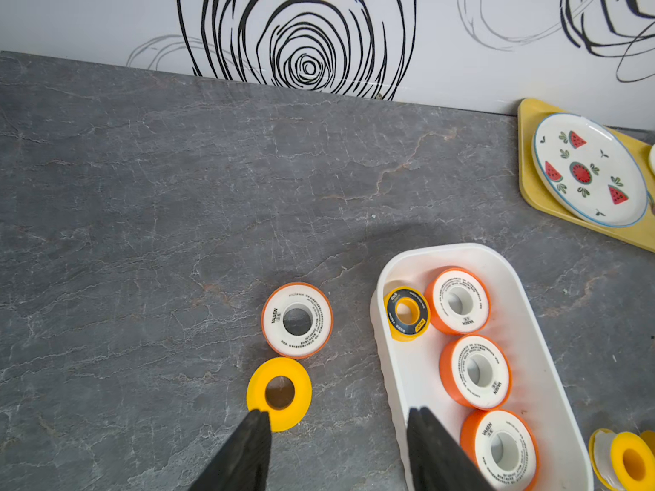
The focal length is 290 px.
Prompt: Lateral offset, tool tip to the orange-and-white spool at pixel (455, 286)?
Response: Right 14 cm.

Prompt: From the jaws, how far left or right is the yellow spool at pixel (282, 366)?
Response: Left 5 cm.

Prompt: Going 7 cm along the direction the fingers point: short of the yellow spool at pixel (282, 366) still?
Response: Yes.

Prompt: How far forward must the end effector still travel before its fingertips come level with the orange-and-white spool at pixel (455, 286)?
Response: Approximately 22 cm.

